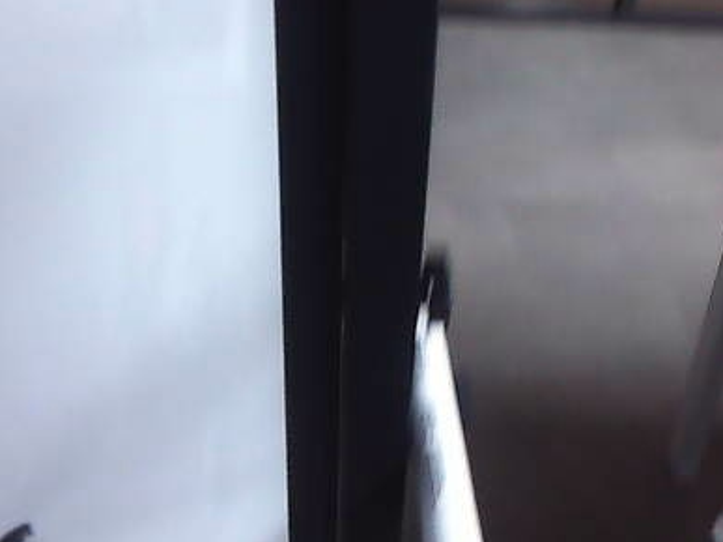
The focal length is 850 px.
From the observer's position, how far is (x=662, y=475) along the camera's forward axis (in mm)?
1257

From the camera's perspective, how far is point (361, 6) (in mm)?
184

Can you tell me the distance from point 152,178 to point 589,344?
1329 mm

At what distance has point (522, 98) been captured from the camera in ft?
7.254

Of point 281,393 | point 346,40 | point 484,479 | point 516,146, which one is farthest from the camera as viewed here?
point 516,146

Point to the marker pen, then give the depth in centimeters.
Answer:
(447,475), 25.2 centimeters

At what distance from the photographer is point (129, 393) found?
0.886 ft

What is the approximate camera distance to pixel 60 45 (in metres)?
0.205

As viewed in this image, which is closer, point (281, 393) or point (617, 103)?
point (281, 393)

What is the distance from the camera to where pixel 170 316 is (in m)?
0.254

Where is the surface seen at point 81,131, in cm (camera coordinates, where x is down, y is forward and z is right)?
(-3.5, 21.8, -6.9)

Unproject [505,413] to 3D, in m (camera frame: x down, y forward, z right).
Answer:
(0.226, 1.350, 0.228)

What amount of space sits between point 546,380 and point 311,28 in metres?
1.269

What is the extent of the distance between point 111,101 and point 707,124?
216.9 centimetres

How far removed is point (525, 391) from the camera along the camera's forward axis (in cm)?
138.3

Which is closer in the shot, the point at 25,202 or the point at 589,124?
the point at 25,202

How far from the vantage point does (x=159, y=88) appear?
0.696 feet

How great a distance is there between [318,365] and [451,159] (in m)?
1.732
